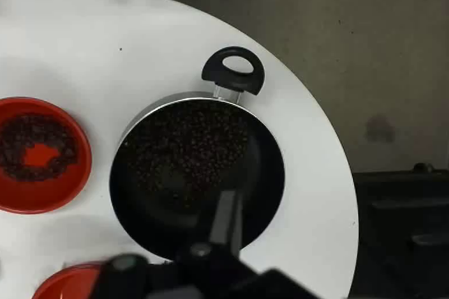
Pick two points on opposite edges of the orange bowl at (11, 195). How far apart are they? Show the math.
Real size ≈ 15.9 cm
Edge pixels: (23, 97), (23, 213)
Size in the image = 213 − 97 = 116 px
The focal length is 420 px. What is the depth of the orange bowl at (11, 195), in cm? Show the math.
Depth = focal length × real size ÷ size in the image = 420 × 15.9 ÷ 116 = 57.6 cm
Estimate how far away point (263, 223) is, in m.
0.635
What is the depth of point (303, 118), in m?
0.690
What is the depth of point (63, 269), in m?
0.644
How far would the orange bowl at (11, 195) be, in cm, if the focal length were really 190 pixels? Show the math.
Depth = focal length × real size ÷ size in the image = 190 × 15.9 ÷ 116 = 26.0 cm
